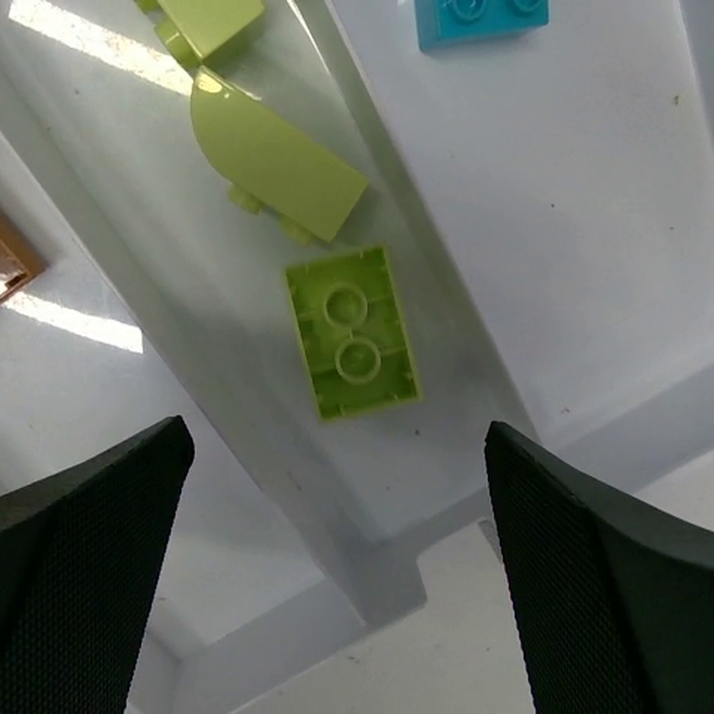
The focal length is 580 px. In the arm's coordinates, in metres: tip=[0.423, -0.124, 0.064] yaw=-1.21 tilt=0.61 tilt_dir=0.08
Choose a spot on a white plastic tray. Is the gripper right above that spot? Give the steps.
White plastic tray: pixel (649, 341)
Going straight down, the gripper lands at: (322, 393)
Error right in the picture ≈ 0.124 m
Error up in the picture ≈ 0.006 m
Picture right, in the arm's axes = (cos(yaw), sin(yaw)) = (cos(-1.21), sin(-1.21)) = (0.353, -0.936)
Picture up, in the arm's axes = (-sin(yaw), cos(yaw)) = (0.936, 0.353)
Move = error right · picture right + error up · picture up = 0.124 · (0.353, -0.936) + 0.006 · (0.936, 0.353) = (0.049, -0.114) m
Goal = tip + move = (0.423, -0.124) + (0.049, -0.114) = (0.472, -0.238) m
Length of the move = √(0.049² + (-0.114)²) = 0.124 m
Lined up (within 0.02 m)? 0.124 ≥ 0.02, so no
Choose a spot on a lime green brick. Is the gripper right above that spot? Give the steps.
Lime green brick: pixel (351, 330)
Going straight down, the gripper lands at: (322, 393)
Error right in the picture ≈ 0.008 m
Error up in the picture ≈ 0.019 m
Picture right, in the arm's axes = (cos(yaw), sin(yaw)) = (cos(-1.21), sin(-1.21)) = (0.353, -0.936)
Picture up, in the arm's axes = (-sin(yaw), cos(yaw)) = (0.936, 0.353)
Move = error right · picture right + error up · picture up = 0.008 · (0.353, -0.936) + 0.019 · (0.936, 0.353) = (0.021, -0.001) m
Goal = tip + move = (0.423, -0.124) + (0.021, -0.001) = (0.444, -0.125) m
Length of the move = √(0.021² + (-0.001)²) = 0.021 m
Lined up (within 0.02 m)? 0.021 ≥ 0.02, so no
